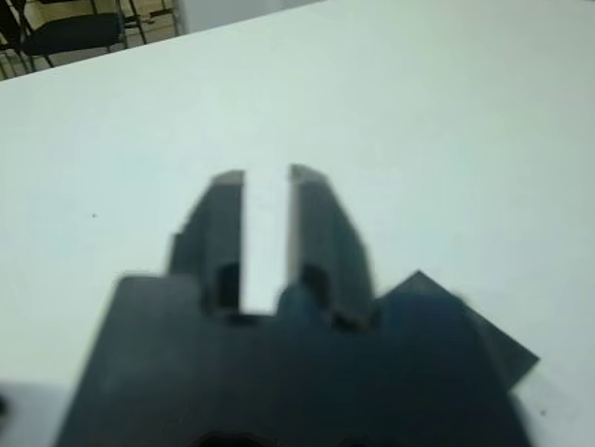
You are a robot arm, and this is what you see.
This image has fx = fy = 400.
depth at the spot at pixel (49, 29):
2.006 metres
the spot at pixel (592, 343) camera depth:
0.185 metres
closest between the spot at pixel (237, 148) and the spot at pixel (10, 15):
the spot at pixel (237, 148)
